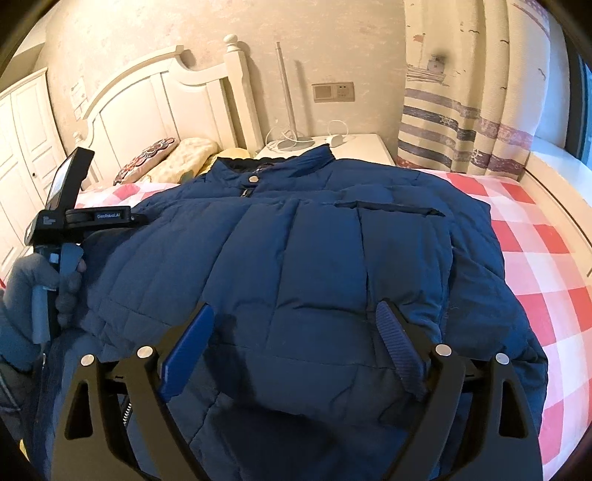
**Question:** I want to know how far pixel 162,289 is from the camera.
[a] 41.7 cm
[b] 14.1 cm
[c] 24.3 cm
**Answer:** [b]

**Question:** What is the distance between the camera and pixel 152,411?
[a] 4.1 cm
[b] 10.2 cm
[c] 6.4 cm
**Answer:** [a]

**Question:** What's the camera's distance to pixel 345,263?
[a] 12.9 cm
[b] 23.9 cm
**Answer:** [a]

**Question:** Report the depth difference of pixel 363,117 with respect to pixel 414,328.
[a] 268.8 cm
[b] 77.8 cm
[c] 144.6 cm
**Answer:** [b]

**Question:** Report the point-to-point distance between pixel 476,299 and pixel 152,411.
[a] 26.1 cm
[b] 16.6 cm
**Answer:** [b]

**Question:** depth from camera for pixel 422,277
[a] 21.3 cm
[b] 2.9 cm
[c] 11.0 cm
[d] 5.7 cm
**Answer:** [c]

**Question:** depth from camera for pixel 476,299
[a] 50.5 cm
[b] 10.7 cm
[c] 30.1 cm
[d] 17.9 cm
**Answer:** [b]

